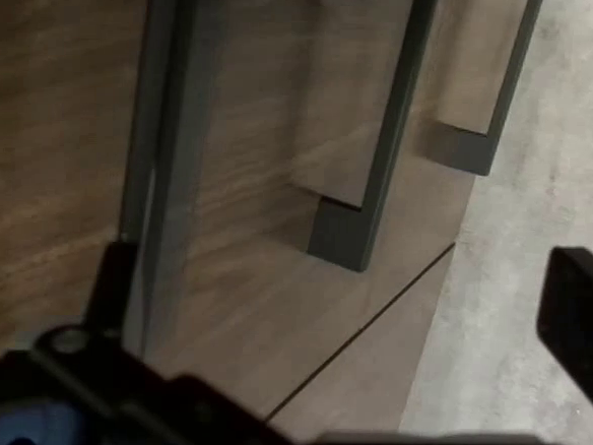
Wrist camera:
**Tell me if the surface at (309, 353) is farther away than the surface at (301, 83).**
yes

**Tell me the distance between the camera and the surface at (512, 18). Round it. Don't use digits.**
sixty-five centimetres

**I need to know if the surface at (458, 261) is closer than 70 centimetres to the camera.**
no

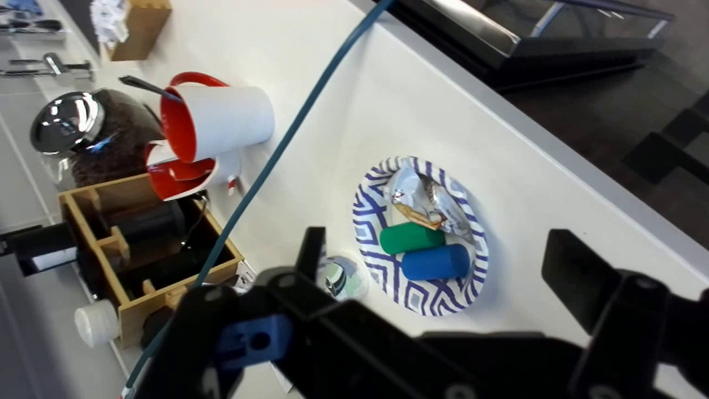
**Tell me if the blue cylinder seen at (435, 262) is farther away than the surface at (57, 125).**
no

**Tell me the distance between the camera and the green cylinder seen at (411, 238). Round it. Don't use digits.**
thirty-eight centimetres

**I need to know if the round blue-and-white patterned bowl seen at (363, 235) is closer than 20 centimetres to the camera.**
no

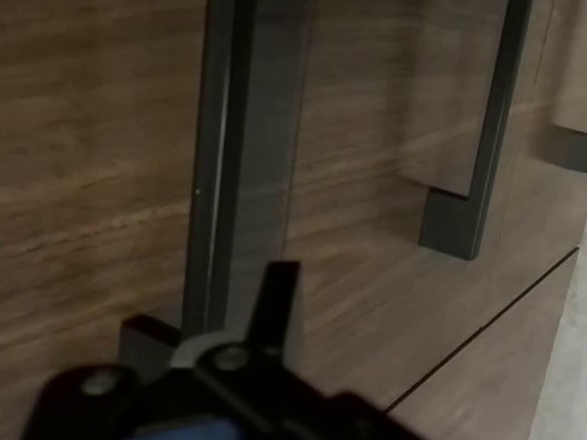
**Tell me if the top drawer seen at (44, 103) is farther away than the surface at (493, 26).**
no

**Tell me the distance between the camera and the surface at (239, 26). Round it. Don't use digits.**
nineteen centimetres

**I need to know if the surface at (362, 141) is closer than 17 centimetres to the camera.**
no

